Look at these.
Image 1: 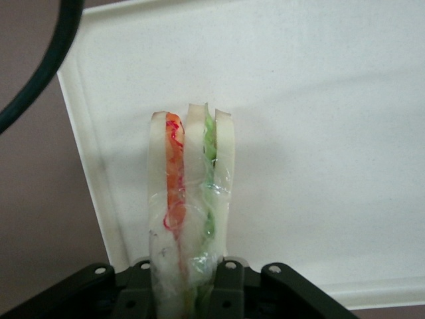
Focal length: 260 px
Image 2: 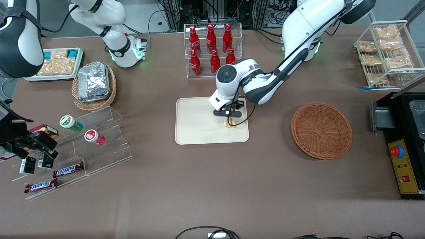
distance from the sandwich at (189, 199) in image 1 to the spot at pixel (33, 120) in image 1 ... 168 millimeters
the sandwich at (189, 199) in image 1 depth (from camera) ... 135 millimeters
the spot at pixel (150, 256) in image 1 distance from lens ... 121 millimeters
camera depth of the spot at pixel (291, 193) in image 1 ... 211 millimeters
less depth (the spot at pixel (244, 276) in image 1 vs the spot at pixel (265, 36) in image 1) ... the spot at pixel (244, 276) in image 1
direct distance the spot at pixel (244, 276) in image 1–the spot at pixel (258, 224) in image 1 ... 112 millimeters
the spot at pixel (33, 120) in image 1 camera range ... 213 millimeters
